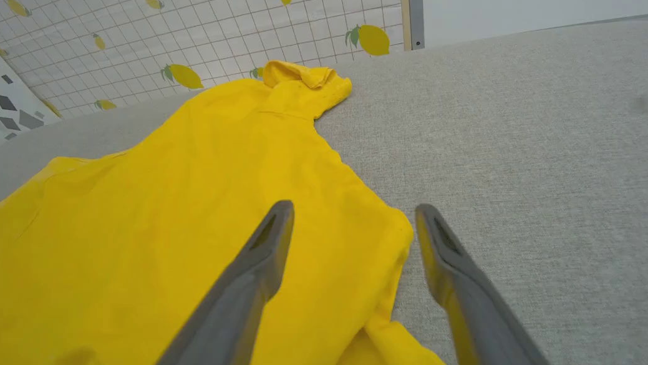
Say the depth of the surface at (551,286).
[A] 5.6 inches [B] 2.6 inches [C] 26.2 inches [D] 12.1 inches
[A]

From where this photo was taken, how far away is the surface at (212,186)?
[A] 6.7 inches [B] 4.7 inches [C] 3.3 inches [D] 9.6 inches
[D]

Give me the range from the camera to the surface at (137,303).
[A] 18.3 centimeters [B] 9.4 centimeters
[A]

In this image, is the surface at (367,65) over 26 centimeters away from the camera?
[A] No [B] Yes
[B]

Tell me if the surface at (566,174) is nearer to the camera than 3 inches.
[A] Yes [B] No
[B]

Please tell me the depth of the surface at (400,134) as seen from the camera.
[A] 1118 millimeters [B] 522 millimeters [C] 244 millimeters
[C]

